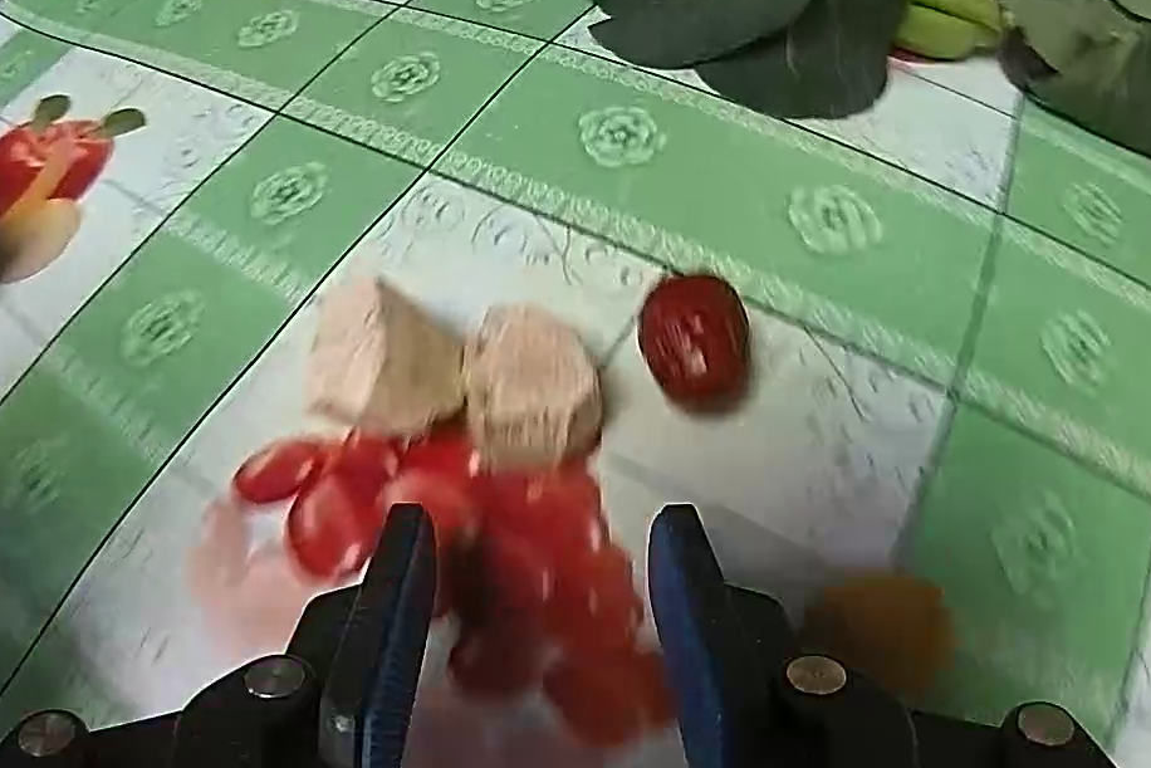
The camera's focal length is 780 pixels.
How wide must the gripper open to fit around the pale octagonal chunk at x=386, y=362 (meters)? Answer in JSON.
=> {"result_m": 0.028}
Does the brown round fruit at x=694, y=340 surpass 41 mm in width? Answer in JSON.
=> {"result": false}
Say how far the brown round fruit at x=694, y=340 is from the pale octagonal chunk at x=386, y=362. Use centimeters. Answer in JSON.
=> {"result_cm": 5.5}
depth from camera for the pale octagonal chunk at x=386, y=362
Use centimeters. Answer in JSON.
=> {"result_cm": 13.2}
